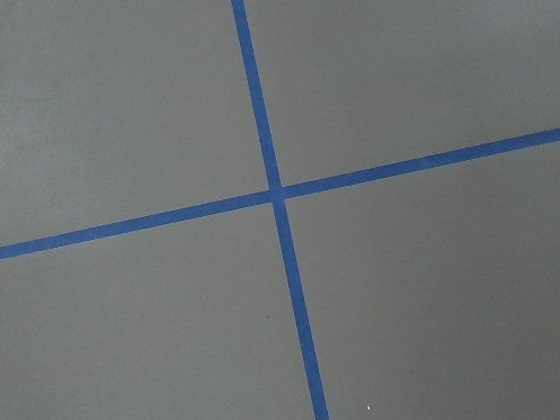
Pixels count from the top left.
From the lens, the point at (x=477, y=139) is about 41.0 cm away.
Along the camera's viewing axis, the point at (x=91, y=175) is 43.4 cm out.
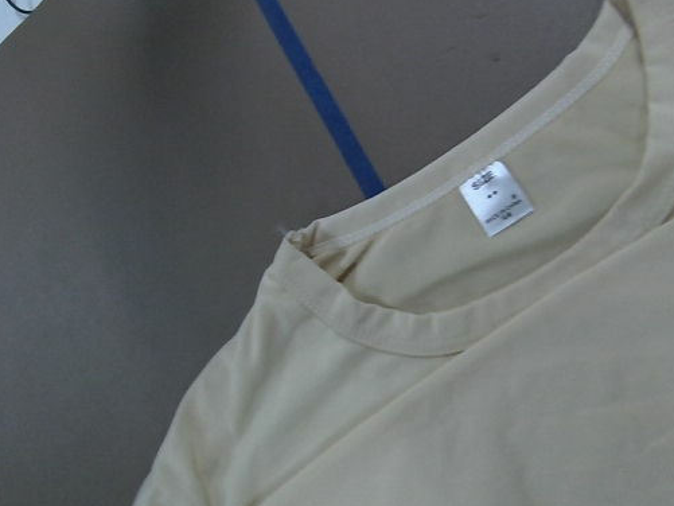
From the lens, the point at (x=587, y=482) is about 22.5 cm away.
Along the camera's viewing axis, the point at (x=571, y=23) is 24.6 cm out.
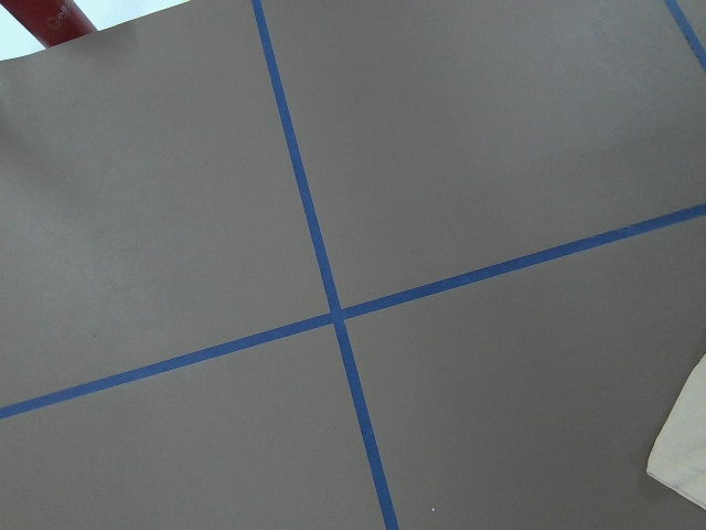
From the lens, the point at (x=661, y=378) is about 41.4 cm away.
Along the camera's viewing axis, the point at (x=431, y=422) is 42.6 cm out.
